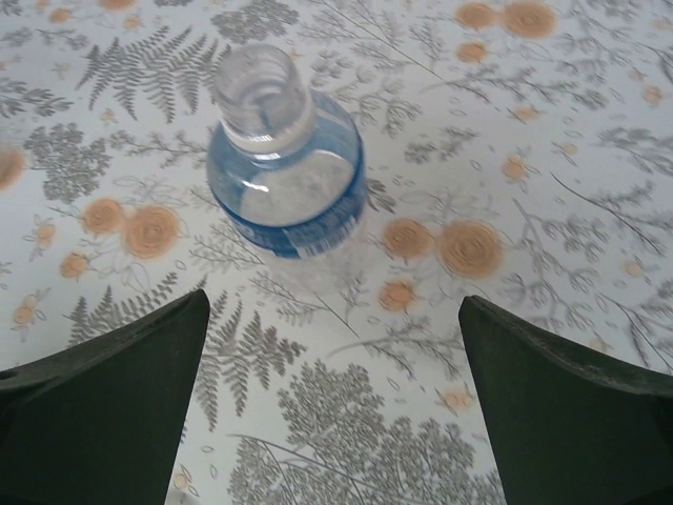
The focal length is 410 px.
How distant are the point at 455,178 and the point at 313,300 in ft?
0.414

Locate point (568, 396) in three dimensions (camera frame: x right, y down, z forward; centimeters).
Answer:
(4.5, 2.8, 8.0)

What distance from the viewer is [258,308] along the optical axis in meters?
0.261

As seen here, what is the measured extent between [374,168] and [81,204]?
21.6 cm

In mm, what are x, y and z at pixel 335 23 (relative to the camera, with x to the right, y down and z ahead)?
(-2, -189, 341)

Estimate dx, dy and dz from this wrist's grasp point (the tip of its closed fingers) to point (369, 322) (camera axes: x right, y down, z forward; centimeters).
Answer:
(2.1, 2.4, 10.2)

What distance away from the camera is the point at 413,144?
0.293 m

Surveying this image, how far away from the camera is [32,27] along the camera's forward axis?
374 mm

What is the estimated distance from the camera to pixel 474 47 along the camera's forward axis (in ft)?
1.046

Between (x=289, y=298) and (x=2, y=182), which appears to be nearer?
(x=289, y=298)

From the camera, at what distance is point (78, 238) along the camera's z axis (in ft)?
0.956

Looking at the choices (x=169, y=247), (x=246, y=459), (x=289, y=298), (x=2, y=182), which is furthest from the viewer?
(x=2, y=182)

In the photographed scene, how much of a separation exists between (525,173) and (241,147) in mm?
212

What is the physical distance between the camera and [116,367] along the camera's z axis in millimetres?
89

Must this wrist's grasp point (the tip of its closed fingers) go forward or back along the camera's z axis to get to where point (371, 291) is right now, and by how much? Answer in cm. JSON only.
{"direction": "forward", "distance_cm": 10.9}

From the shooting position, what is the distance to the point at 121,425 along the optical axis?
0.091 meters

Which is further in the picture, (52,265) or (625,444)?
(52,265)

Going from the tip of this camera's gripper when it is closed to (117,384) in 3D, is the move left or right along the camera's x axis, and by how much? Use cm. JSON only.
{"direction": "left", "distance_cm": 4.6}

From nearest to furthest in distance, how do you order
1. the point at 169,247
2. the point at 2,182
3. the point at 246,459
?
the point at 246,459, the point at 169,247, the point at 2,182

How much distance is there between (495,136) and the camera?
28.9 centimetres

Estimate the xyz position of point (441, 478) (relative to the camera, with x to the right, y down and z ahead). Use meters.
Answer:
(0.055, 0.121, 0.218)

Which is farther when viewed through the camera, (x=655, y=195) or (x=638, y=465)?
(x=655, y=195)

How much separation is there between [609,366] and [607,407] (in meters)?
0.018

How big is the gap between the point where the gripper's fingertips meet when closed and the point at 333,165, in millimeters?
51

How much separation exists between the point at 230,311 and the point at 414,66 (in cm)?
22.8

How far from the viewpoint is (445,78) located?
1.020 ft

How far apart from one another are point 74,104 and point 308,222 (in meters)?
0.294
